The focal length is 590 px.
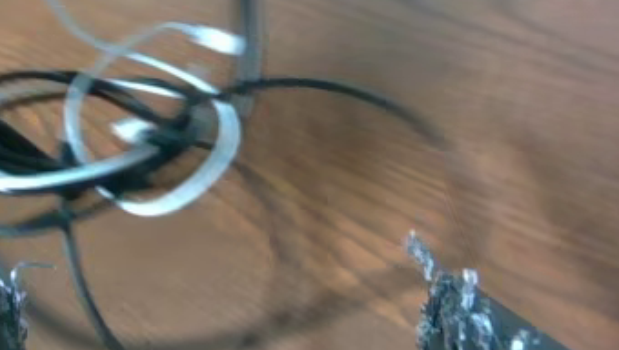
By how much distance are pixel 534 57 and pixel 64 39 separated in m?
0.42

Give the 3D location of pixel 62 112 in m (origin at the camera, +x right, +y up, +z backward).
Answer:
(-0.222, 0.056, -0.503)

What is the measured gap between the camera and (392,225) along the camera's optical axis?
1.240 ft

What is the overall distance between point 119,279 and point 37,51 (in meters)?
0.29

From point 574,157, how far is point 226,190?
0.710 feet

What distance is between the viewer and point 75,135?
482 mm

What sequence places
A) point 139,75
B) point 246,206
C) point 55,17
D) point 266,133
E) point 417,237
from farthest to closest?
point 55,17 > point 139,75 > point 266,133 > point 246,206 > point 417,237

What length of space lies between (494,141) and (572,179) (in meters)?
0.05

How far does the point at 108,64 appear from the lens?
521 mm

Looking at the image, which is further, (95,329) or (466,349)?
(95,329)

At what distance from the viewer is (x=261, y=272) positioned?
0.38 m

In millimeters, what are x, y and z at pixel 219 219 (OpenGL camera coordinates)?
(-63, -31, -409)

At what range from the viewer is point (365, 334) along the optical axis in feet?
1.14

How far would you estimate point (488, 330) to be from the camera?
8.1 centimetres

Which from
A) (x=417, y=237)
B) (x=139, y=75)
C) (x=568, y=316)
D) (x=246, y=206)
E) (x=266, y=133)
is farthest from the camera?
(x=139, y=75)

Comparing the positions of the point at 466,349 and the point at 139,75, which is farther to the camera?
the point at 139,75

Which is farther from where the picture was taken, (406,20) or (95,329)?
(406,20)

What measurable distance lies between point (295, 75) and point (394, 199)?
13.2 cm

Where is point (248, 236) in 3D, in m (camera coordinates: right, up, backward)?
(-0.042, -0.040, -0.397)

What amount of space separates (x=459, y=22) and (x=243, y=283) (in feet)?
0.80

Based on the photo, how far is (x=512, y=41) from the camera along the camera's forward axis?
16.82 inches

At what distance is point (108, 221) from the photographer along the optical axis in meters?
0.43

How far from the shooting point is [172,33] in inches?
20.46
